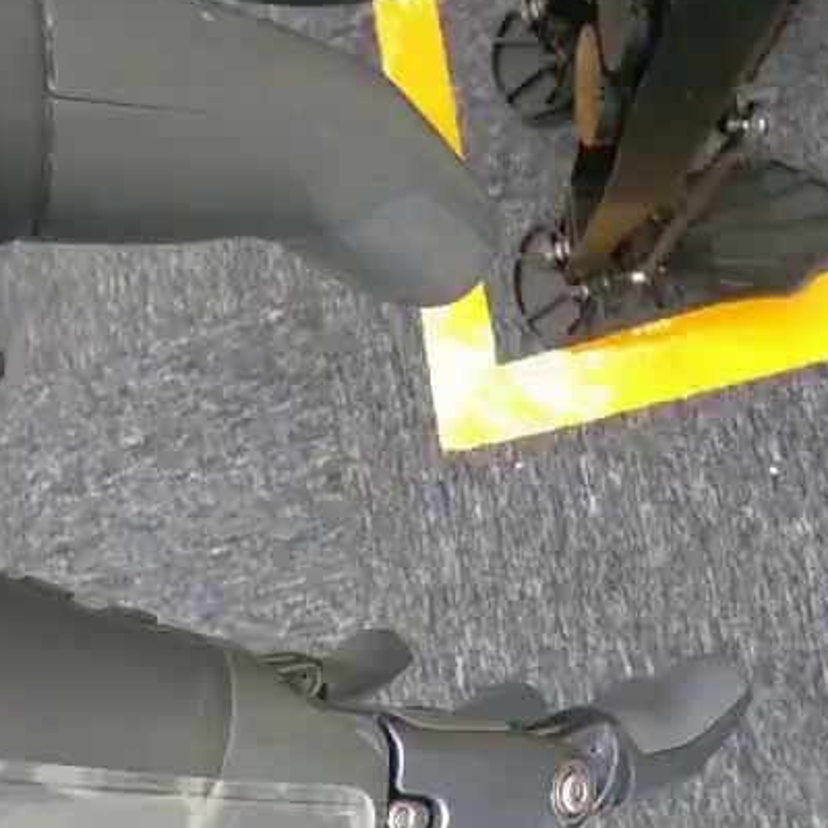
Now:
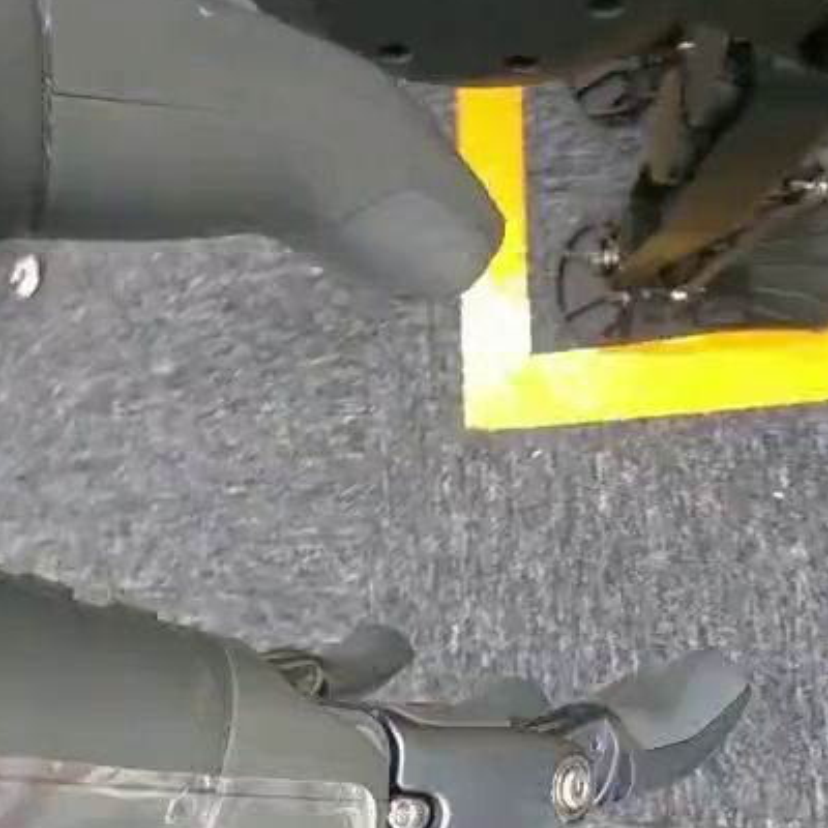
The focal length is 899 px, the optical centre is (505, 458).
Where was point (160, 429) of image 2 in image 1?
[135, 499]
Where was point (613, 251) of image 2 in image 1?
[564, 243]
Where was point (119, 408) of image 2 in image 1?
[92, 485]
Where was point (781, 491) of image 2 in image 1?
[775, 466]
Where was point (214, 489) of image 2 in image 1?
[196, 553]
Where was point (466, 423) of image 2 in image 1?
[443, 446]
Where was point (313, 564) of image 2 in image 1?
[306, 615]
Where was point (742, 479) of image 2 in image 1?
[732, 460]
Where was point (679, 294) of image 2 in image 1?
[638, 276]
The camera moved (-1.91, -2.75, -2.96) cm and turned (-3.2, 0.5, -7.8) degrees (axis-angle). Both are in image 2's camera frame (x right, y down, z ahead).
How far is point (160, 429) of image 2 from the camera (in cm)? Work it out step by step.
Match in image 1: (135, 499)
Lens distortion: small
With the camera's turn undone = (135, 499) rotated by (3.2, -0.5, 7.8) degrees = (127, 398)
Parallax in x = 127 − 160 = -33 px
Pixels from centre = 127 − 505 = -378 px
Depth = (focal length × move right − pixels from centre × move ahead) ÷ parallax = (899 × (-1.91) − (-378) × (-2.96)) ÷ (-33) = (-1717.09 − 1118.88) ÷ (-33) = -2835.97 ÷ (-33) = 85.9 cm
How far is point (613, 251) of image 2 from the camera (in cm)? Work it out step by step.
Match in image 1: (564, 243)
Lens distortion: small
With the camera's turn undone = (564, 243) rotated by (3.2, -0.5, 7.8) degrees = (589, 199)
Parallax in y = 199 − 251 = -52 px
Pixels from centre = 199 − 458 = -259 px
Depth = (focal length × move down − pixels from centre × move ahead) ÷ parallax = (899 × (-2.75) − (-259) × (-2.96)) ÷ (-52) = (-2472.25 − 766.64) ÷ (-52) = -3238.89 ÷ (-52) = 62.3 cm
